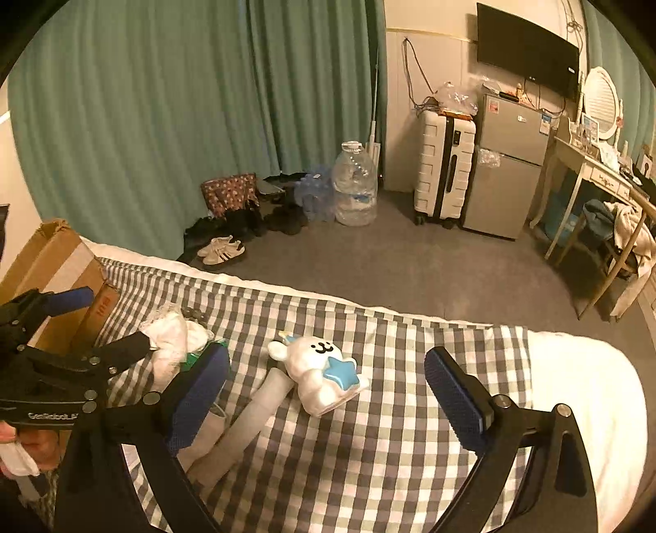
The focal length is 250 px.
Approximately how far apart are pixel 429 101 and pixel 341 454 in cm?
161.4

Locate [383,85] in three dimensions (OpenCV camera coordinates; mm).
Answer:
(341, -1163, 1193)

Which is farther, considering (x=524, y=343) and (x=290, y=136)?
(x=290, y=136)

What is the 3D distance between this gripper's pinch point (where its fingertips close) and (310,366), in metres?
0.04

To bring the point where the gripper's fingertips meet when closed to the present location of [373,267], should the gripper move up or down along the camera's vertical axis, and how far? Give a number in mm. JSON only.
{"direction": "up", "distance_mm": 73}

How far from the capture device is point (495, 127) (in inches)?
33.19

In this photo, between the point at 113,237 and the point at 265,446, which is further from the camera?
the point at 113,237

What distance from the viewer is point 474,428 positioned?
6.0 cm

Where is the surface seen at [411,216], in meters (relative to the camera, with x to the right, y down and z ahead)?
(0.495, -0.347, 1.409)

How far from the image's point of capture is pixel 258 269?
117.1 cm

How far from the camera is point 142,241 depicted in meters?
0.94

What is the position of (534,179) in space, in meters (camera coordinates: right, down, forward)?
(1.080, -0.500, 0.915)

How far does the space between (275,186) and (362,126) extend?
0.73 meters

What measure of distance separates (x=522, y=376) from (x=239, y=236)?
1.34 m

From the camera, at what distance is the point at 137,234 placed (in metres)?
0.90

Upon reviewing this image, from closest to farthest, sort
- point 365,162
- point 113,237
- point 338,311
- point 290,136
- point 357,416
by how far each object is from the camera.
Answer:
point 357,416 → point 338,311 → point 113,237 → point 365,162 → point 290,136

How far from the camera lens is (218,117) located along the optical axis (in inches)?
48.27

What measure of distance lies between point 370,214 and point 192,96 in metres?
1.23

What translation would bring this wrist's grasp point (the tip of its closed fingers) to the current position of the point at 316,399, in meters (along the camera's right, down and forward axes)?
(-0.009, 0.042, 0.016)

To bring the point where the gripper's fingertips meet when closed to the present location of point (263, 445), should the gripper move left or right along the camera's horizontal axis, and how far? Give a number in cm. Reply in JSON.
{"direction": "left", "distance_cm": 5.1}

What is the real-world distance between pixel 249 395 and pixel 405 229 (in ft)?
4.23

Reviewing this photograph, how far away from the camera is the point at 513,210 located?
42.43 inches

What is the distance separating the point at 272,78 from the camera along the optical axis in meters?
1.33

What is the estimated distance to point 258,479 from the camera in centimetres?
13.7

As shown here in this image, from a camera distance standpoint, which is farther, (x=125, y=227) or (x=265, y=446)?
(x=125, y=227)

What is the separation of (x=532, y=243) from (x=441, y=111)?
0.99m

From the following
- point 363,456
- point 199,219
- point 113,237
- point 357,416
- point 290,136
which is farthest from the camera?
point 290,136
